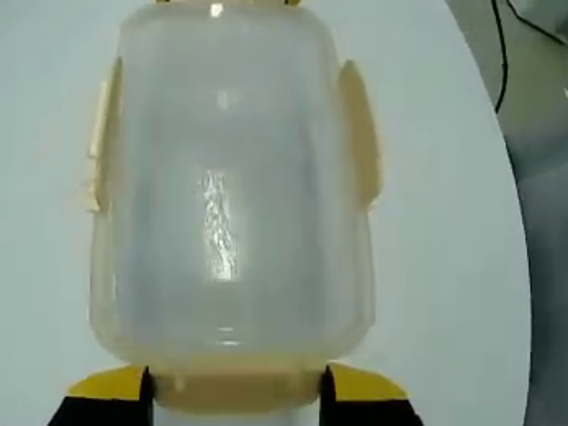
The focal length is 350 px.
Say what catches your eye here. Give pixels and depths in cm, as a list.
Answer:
- container (233,187): 17.5 cm

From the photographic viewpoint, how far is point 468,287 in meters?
0.228

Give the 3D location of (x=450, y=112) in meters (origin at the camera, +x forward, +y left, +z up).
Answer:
(0.267, -0.147, 0.085)

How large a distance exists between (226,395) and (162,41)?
0.622 ft

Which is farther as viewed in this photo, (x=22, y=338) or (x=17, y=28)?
(x=17, y=28)

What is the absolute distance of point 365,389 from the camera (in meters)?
0.089

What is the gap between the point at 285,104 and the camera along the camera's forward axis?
0.188 metres

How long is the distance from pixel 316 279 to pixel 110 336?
0.125 m

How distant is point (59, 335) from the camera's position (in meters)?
0.171

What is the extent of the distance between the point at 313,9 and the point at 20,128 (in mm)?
266

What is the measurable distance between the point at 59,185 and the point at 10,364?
12.9cm

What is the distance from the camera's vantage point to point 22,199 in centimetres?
18.7

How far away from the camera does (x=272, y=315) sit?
0.162 metres

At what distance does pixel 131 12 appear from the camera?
242 millimetres

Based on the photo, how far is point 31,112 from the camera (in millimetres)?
204

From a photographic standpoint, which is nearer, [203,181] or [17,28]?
[203,181]

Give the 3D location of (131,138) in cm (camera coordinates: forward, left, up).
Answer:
(17.1, 8.1, 4.0)

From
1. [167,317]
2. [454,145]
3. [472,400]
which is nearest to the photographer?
[167,317]
